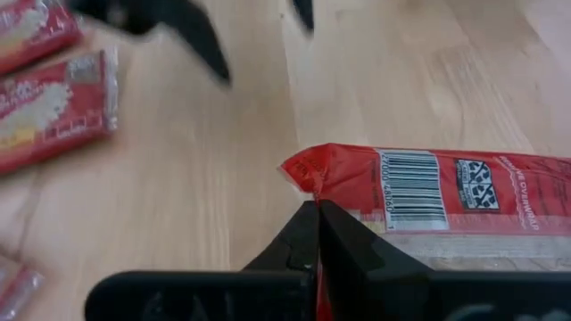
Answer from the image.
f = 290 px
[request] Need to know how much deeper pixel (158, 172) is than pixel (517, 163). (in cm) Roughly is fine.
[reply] 6
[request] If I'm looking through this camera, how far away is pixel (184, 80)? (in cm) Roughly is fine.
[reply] 24
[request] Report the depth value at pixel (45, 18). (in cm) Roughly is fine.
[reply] 28
